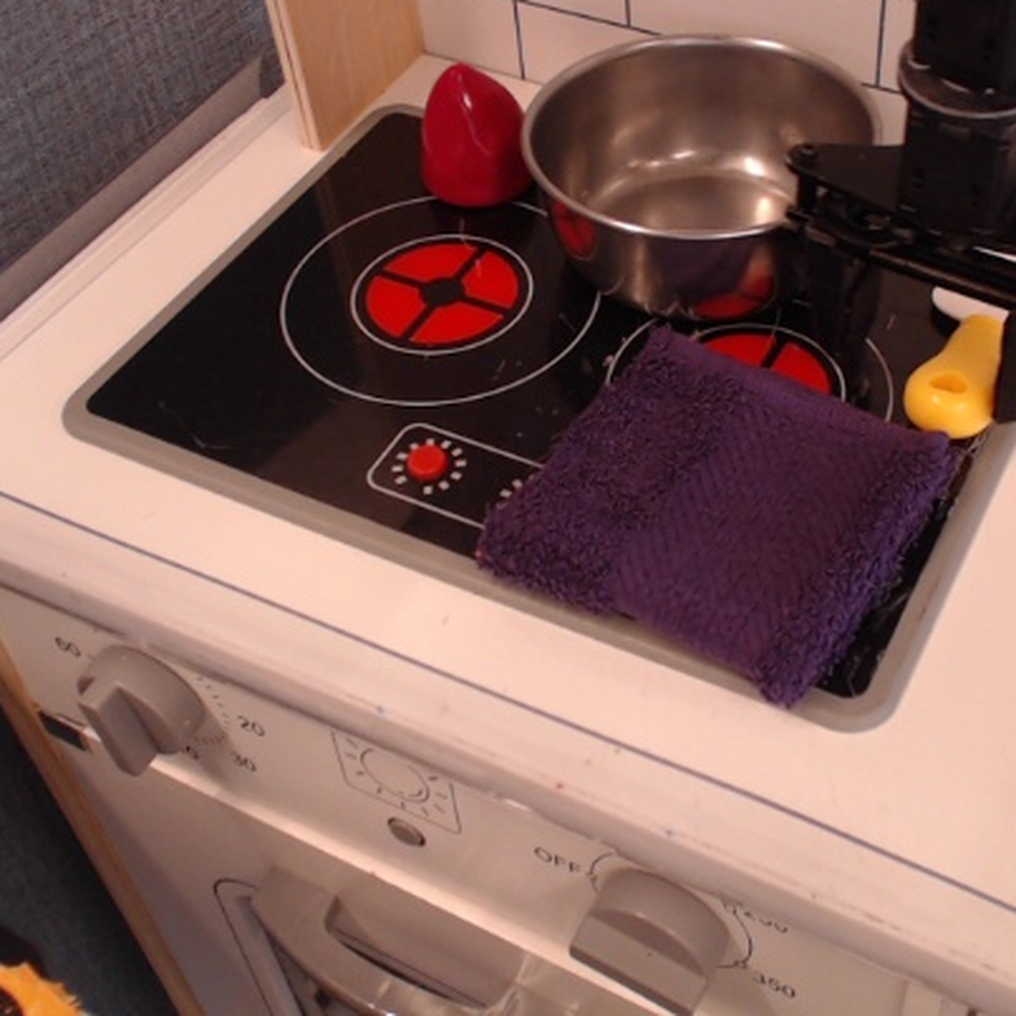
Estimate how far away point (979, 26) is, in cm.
37.0
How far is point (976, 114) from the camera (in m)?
0.379
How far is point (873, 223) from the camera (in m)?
0.447
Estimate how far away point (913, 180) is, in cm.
41.3
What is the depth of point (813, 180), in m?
0.443
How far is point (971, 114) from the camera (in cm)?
37.9
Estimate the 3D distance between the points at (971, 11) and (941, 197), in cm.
5.8
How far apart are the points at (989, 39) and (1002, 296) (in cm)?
8.6
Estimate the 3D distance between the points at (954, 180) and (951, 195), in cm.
0.5
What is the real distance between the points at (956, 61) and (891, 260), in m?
0.078
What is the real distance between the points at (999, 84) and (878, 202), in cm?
5.9
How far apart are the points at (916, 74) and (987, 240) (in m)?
0.052
